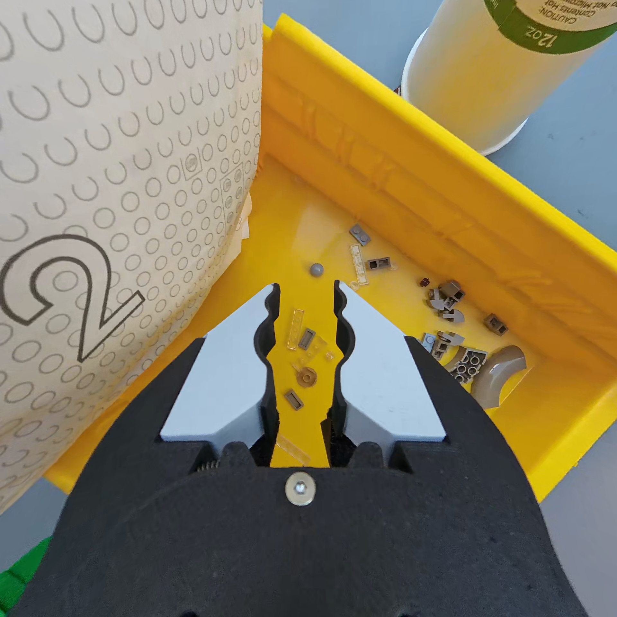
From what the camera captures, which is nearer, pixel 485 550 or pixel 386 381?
pixel 485 550

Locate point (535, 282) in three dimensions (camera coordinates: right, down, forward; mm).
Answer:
(115, -13, 131)

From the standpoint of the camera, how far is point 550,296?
0.13m

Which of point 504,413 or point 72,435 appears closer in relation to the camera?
point 72,435

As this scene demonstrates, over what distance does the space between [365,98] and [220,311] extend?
164 millimetres

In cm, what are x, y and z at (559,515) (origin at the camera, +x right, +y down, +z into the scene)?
(20.4, 16.8, 21.0)

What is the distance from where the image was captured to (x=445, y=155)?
0.10 metres

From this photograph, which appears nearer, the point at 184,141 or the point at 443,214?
the point at 184,141

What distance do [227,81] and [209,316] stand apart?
0.15m

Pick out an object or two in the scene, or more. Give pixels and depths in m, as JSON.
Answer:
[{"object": "yellow tray", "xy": [417, 160], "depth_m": 0.110}, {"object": "paper parts bag", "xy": [117, 167], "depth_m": 0.069}, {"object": "tan round plate", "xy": [306, 377], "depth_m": 0.206}]

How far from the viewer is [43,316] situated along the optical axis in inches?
2.67

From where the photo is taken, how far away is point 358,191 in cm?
16.1

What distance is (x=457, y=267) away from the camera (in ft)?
0.55

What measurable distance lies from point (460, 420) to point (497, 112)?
167mm

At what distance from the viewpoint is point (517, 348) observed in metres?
0.19

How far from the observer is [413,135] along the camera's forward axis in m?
0.10

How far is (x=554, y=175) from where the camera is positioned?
190 millimetres

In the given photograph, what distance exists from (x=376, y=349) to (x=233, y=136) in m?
0.10
